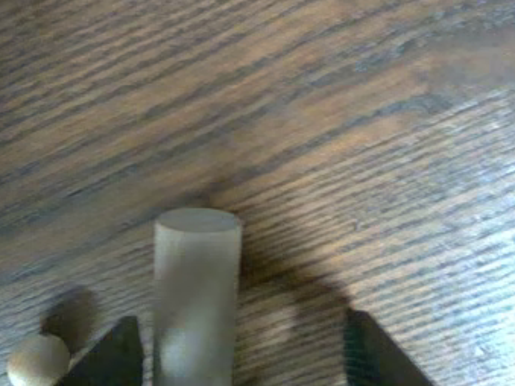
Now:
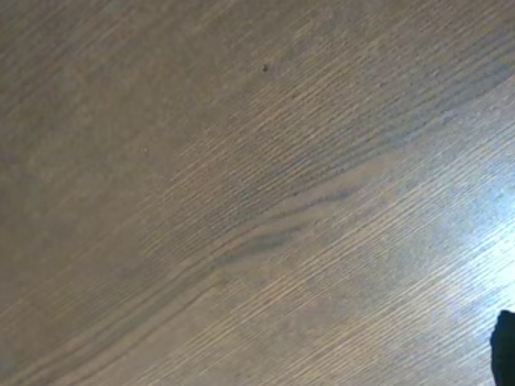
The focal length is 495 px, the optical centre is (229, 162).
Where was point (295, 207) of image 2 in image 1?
out of view
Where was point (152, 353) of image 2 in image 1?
[134, 283]
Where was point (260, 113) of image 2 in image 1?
out of view
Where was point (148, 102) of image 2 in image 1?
out of view
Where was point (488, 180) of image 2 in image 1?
out of view
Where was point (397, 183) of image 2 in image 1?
out of view
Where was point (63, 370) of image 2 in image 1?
out of view
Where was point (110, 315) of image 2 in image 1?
[33, 136]
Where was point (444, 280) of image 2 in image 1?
out of view
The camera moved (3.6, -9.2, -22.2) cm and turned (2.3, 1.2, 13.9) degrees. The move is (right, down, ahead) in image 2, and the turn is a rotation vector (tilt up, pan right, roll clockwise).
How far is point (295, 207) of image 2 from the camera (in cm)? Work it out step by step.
Same point in image 1: out of view, so can't triangulate
Depth by eye ≈ 30.8 cm
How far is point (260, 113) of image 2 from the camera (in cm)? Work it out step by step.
Same point in image 1: out of view, so can't triangulate
Depth by eye ≈ 30.5 cm
